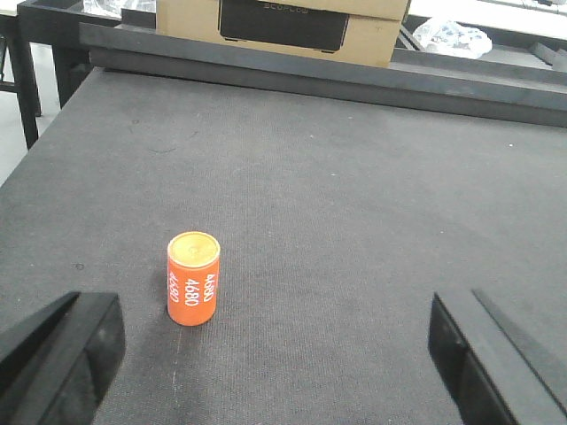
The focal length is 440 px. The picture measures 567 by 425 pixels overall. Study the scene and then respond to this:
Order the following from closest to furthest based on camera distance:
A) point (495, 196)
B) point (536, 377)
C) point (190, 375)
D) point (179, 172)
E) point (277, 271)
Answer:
point (536, 377) < point (190, 375) < point (277, 271) < point (179, 172) < point (495, 196)

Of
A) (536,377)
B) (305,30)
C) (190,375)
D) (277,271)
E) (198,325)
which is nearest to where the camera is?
(536,377)

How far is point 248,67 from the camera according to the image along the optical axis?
845mm

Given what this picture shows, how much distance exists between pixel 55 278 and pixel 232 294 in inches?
6.92

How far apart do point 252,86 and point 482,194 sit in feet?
1.523

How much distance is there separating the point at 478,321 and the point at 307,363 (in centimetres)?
32.8

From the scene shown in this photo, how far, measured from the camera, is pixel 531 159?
0.799m

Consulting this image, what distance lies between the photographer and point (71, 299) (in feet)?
0.341

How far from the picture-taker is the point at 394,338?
435 millimetres

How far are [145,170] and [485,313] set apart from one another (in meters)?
0.557

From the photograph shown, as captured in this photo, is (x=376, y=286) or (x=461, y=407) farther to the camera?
(x=376, y=286)

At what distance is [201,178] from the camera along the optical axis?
1.996ft

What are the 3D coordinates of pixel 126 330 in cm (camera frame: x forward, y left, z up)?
(39.9, 13.2, -12.3)

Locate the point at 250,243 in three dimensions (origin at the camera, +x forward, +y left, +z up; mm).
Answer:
(515, 25, -57)

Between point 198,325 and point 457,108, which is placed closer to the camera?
point 198,325

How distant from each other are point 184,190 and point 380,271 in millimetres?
269

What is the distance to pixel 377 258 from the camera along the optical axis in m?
0.527

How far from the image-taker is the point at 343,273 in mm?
497

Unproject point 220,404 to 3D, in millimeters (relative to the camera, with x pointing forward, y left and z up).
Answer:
(356, 41, -169)

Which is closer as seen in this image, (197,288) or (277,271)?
(197,288)

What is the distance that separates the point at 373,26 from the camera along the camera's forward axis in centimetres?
84.3

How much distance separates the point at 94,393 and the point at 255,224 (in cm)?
45.2

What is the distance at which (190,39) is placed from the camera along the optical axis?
0.811 meters
